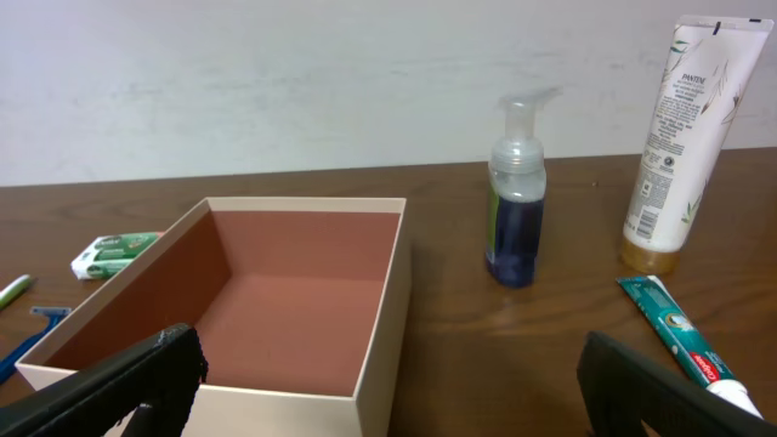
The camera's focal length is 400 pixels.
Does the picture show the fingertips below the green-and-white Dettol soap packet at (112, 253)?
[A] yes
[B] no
[A]
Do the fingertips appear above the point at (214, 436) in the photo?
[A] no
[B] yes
[B]
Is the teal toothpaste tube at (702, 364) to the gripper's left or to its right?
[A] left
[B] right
[B]
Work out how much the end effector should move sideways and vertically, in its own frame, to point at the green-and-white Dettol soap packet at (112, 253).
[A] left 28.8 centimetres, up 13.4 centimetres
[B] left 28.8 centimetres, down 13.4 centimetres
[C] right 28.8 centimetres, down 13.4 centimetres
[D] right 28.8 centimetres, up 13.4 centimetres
[B]
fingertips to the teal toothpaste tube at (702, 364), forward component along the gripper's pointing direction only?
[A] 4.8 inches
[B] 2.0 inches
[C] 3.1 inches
[A]
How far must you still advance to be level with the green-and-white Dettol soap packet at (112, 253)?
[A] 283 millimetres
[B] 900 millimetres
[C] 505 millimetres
[A]
